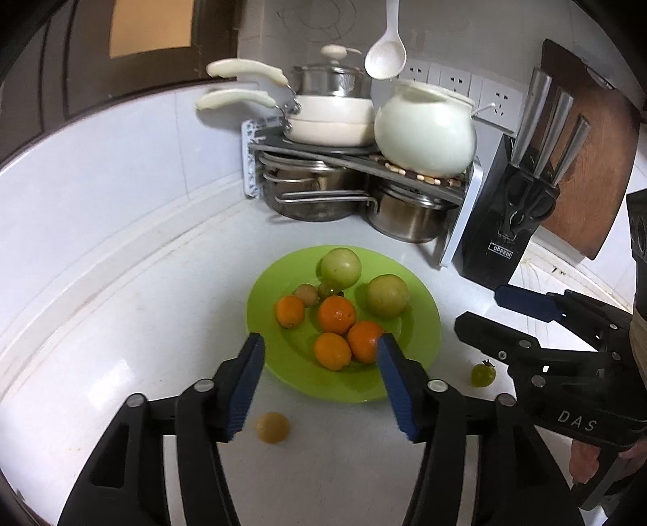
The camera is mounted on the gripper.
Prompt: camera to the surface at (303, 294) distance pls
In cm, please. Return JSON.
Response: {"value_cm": 27.3}

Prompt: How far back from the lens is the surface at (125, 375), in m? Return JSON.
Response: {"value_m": 0.195}

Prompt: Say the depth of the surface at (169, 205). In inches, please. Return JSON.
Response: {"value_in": 14.0}

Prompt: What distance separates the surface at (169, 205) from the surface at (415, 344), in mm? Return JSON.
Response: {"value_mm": 423}

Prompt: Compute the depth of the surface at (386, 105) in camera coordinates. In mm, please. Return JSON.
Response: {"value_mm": 278}

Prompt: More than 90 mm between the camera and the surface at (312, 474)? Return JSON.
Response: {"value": true}

